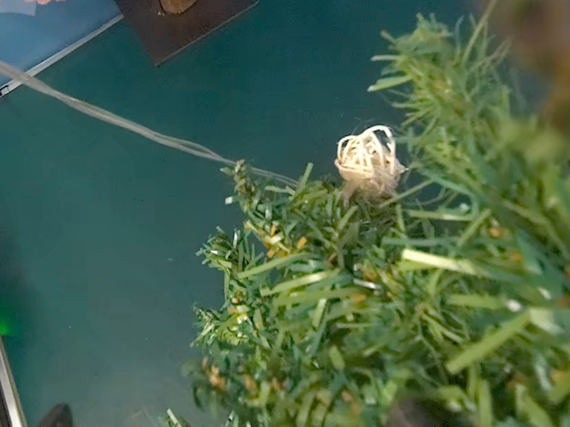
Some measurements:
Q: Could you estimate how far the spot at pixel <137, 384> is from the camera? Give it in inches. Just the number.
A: 15.5
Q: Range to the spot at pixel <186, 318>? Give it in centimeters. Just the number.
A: 41.5
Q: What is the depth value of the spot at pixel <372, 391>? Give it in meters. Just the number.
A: 0.111
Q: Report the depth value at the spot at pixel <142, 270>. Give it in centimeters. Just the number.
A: 43.4
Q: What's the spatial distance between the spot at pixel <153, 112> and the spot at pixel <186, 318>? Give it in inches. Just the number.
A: 8.7
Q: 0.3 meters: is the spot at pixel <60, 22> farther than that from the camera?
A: yes
